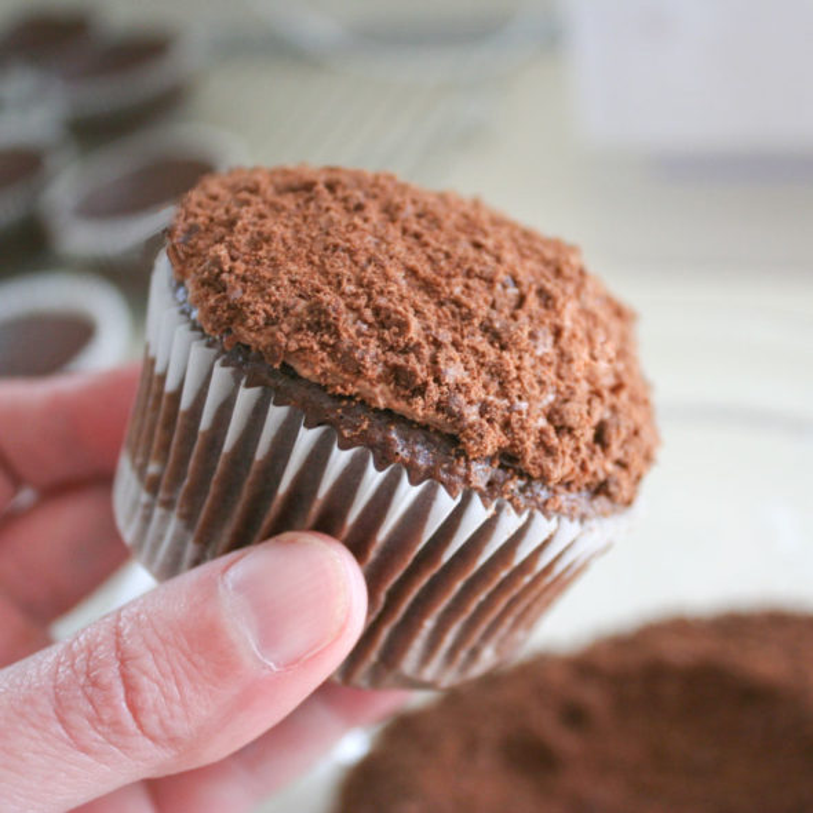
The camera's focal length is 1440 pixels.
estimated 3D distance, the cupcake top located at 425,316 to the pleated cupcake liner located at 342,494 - 1 inch
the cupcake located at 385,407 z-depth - 7 inches
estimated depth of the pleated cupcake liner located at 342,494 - 7 inches
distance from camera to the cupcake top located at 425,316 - 7 inches
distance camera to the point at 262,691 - 7 inches
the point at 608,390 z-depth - 7 inches
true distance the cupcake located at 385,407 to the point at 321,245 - 1 inch
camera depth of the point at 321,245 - 7 inches
